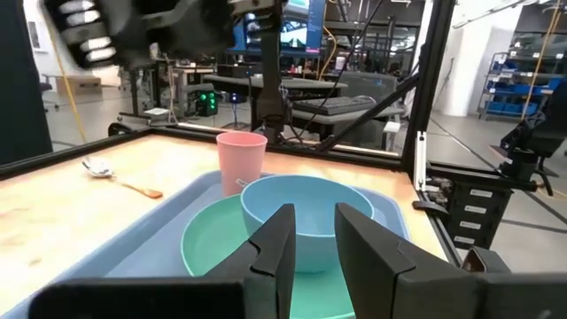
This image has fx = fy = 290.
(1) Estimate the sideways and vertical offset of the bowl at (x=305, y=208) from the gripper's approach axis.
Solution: Right by 1.5 cm, down by 13.3 cm.
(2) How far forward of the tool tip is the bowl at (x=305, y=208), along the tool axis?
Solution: About 24.3 cm.
